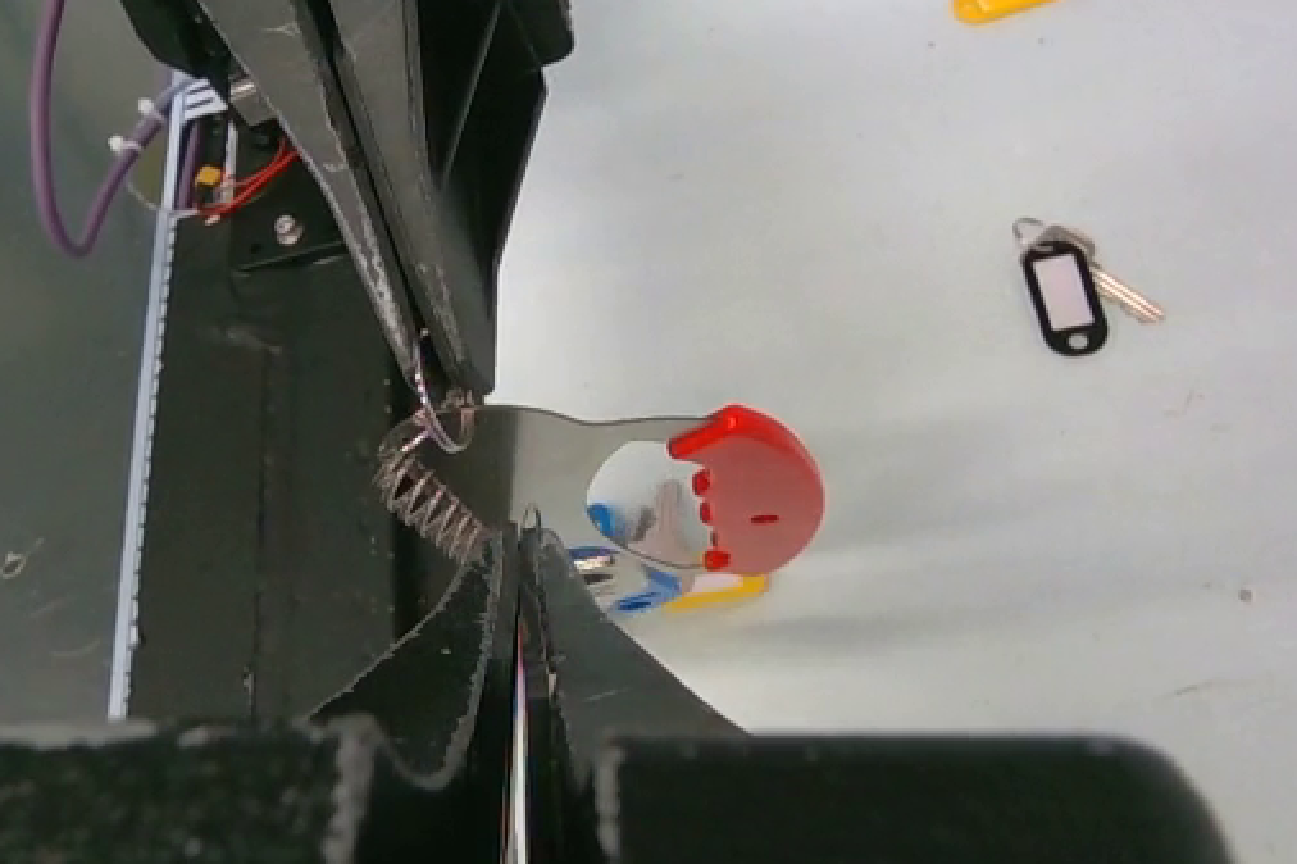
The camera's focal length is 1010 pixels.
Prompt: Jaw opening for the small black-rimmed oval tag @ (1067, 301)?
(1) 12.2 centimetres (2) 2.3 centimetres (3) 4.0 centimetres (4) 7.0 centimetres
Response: 2

